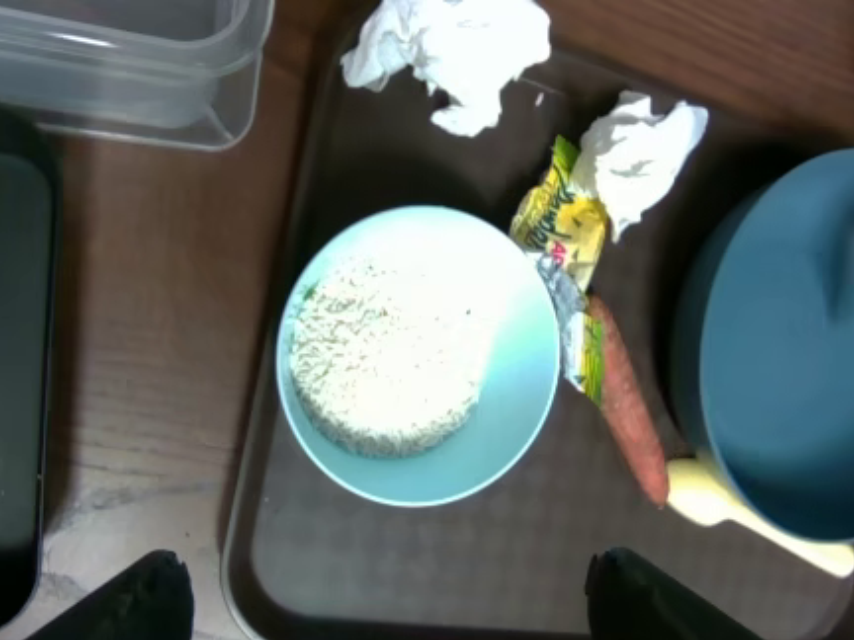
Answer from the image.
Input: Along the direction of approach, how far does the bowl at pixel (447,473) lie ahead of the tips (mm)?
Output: 156 mm ahead.
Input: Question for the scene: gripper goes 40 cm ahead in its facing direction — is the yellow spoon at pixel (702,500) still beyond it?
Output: No
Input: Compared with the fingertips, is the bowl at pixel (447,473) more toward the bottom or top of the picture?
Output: The bowl at pixel (447,473) is closer to the top edge than the fingertips.
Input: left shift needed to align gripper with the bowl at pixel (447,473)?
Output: No
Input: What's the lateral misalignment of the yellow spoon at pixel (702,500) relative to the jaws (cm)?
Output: From here, 17.4 cm right.
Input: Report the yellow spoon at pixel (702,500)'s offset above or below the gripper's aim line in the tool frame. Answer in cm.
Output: Move 15.0 cm down.
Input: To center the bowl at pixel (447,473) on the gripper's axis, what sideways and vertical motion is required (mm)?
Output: It's 28 mm right and 94 mm down in the gripper's frame.
